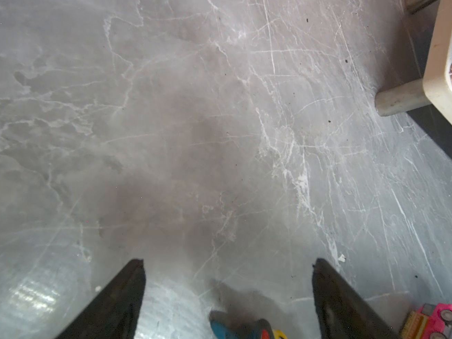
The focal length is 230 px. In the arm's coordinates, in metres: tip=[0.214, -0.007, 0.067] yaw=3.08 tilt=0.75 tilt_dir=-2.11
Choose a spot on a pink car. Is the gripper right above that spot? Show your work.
Pink car: at (434, 329)
Where the gripper would land: (189, 241)
Offset right in the image ≈ 0.207 m
Offset up in the image ≈ -0.079 m
Image right, in the arm's axes = (cos(yaw), sin(yaw)) = (cos(3.08), sin(3.08)) = (-0.998, 0.062)
Image up, in the arm's axes = (-sin(yaw), cos(yaw)) = (-0.062, -0.998)
Move = offset right × image right + offset up × image up = 0.207 × (-0.998, 0.062) + (-0.079) × (-0.062, -0.998) = (-0.202, 0.092) m
Goal = tip + move = (0.214, -0.007) + (-0.202, 0.092) = (0.012, 0.085) m
Distance to move = √((-0.202)² + 0.092²) = 0.222 m
Lined up (within 0.02 m)? 0.222 ≥ 0.02, so no
